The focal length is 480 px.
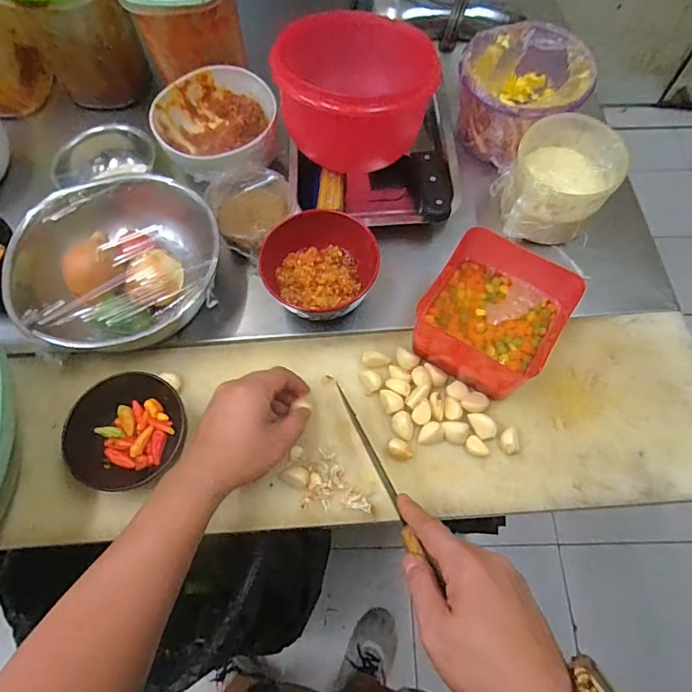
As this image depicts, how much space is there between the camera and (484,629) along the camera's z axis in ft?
1.00

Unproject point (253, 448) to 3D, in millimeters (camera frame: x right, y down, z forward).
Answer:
(-78, 86, 403)

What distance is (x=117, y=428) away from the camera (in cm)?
47.6

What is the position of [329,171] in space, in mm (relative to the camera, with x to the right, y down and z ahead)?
(-20, -209, 572)

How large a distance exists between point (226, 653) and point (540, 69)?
94.0 centimetres

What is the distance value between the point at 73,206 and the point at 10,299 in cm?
13.0

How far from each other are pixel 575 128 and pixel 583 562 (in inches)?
46.01

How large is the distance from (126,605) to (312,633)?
1.00 meters

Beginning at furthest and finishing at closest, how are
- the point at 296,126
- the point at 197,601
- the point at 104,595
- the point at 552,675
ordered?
the point at 197,601 → the point at 296,126 → the point at 104,595 → the point at 552,675

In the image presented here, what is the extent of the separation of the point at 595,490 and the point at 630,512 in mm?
1022

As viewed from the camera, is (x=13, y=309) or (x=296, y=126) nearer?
(x=13, y=309)

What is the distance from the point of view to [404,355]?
520mm

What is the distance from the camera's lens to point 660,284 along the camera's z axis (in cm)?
55.4

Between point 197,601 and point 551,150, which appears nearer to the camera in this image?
point 551,150

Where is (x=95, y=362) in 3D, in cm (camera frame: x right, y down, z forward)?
(-27.3, 1.8, 52.3)

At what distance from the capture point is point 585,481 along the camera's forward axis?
467 millimetres

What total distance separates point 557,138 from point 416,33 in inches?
8.05

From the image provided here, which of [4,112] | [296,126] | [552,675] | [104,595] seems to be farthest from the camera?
[4,112]

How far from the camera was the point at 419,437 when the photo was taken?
486 mm

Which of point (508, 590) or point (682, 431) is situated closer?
point (508, 590)

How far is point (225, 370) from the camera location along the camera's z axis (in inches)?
20.74

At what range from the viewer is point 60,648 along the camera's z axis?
0.29 metres

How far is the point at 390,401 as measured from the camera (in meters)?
0.49
